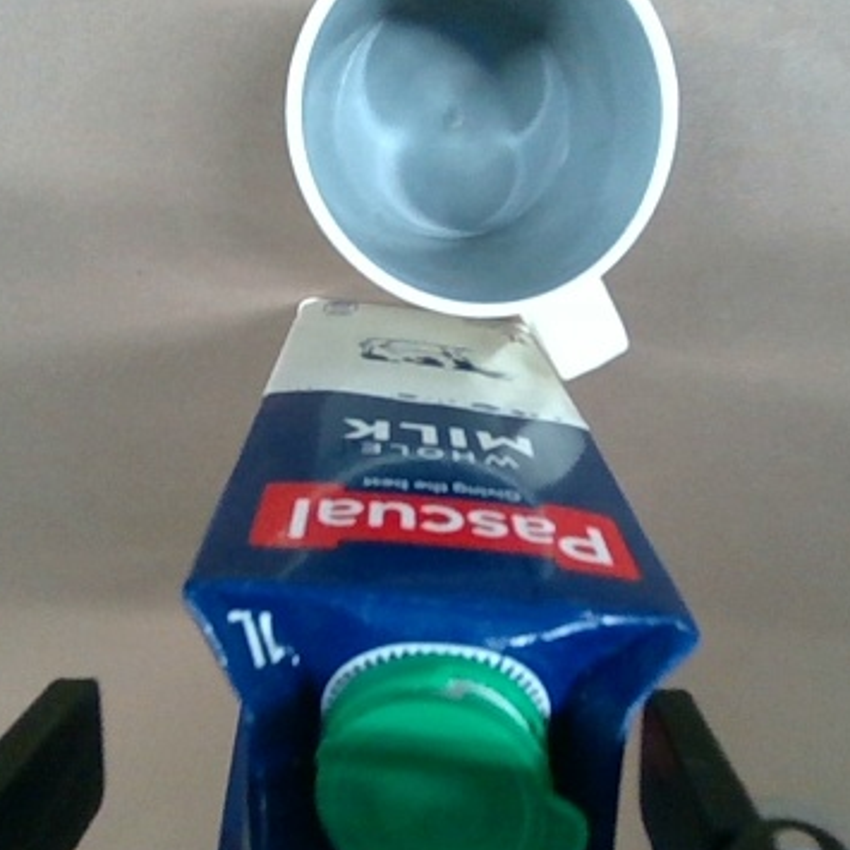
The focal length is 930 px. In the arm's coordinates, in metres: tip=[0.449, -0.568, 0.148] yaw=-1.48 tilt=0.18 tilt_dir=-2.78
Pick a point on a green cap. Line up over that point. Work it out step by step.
Green cap: pixel (436, 798)
Spot straight below the gripper: (373, 739)
Gap right in the image ≈ 0.009 m
Gap up in the image ≈ 0.023 m (measured in the arm's xy plane; from this camera angle, the point appears below the landing spot)
Image right, in the arm's axes = (cos(yaw), sin(yaw)) = (cos(-1.48), sin(-1.48)) = (0.091, -0.996)
Image up, in the arm's axes = (-sin(yaw), cos(yaw)) = (0.996, 0.091)
Move = gap right * image right + gap up * image up = 0.009 * (0.091, -0.996) + 0.023 * (0.996, 0.091) = (0.024, -0.007) m
New position = tip + move = (0.449, -0.568) + (0.024, -0.007) = (0.473, -0.575) m
Length of the move = sqrt(0.024^2 + (-0.007)^2) = 0.025 m
Lined up before moving (within 0.02 m)? 0.025 >= 0.02, so no
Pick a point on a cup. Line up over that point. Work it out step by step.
Cup: pixel (484, 85)
Spot straight below the gripper: (373, 739)
Gap right in the image ≈ 0.035 m
Gap up in the image ≈ 0.119 m
Image right, in the arm's axes = (cos(yaw), sin(yaw)) = (cos(-1.48), sin(-1.48)) = (0.091, -0.996)
Image up, in the arm's axes = (-sin(yaw), cos(yaw)) = (0.996, 0.091)
Move = gap right * image right + gap up * image up = 0.035 * (0.091, -0.996) + 0.119 * (0.996, 0.091) = (0.122, -0.024) m
New position = tip + move = (0.449, -0.568) + (0.122, -0.024) = (0.571, -0.592) m
Length of the move = sqrt(0.122^2 + (-0.024)^2) = 0.124 m
Lined up before moving (within 0.02 m)? 0.124 >= 0.02, so no
